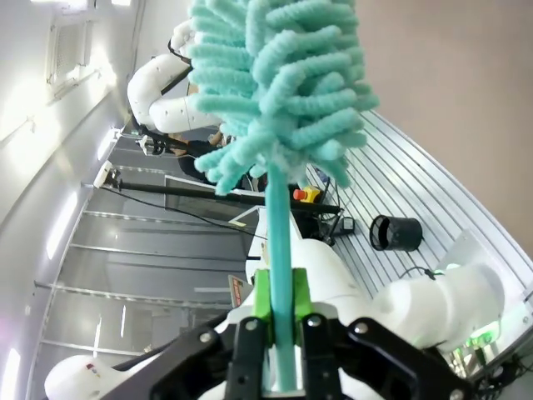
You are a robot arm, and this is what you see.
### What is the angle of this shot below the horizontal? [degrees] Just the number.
17

